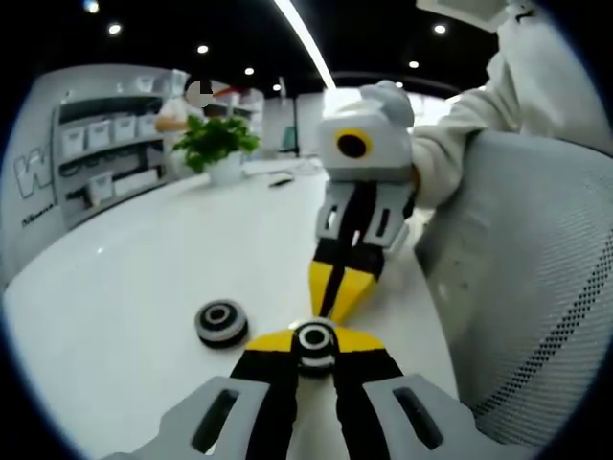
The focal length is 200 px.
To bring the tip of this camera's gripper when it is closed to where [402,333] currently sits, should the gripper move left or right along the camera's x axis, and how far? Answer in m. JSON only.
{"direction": "right", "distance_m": 0.068}

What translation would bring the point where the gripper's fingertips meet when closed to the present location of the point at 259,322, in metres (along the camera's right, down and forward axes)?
(-0.046, 0.014, 0.037)

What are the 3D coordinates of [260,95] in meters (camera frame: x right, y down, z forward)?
(-1.204, -3.275, 3.868)

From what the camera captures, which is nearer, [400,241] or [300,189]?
[400,241]

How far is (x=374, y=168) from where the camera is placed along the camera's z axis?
15.0 centimetres

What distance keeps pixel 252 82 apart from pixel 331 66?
1915 mm

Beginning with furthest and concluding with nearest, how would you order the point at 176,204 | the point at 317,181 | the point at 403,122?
the point at 317,181 > the point at 176,204 > the point at 403,122

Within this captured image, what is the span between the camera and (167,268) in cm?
21.8

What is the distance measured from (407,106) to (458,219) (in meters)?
0.17

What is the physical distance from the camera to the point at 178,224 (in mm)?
366

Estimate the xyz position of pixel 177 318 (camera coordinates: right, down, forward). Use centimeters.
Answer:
(-12.3, 7.7, 14.6)

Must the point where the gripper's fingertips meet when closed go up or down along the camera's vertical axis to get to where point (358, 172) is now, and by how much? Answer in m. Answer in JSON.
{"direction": "up", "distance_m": 0.111}

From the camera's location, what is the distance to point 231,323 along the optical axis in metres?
0.13

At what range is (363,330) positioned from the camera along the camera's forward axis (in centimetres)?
14.3

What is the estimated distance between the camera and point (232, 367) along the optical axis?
0.11m

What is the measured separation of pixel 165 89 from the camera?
1.49 meters

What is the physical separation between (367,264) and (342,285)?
0.89 inches

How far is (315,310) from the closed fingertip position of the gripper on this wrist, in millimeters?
28

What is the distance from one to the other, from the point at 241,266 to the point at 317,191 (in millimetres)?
391

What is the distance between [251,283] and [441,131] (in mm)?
308

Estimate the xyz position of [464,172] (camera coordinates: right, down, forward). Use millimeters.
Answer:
(209, -85, 212)

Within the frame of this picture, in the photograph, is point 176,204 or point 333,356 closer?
point 333,356

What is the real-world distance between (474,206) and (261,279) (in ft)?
0.87

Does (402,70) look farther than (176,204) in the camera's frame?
Yes

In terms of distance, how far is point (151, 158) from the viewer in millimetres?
2037

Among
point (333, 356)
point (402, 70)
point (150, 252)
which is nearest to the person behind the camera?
point (333, 356)

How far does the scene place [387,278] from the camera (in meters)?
0.20
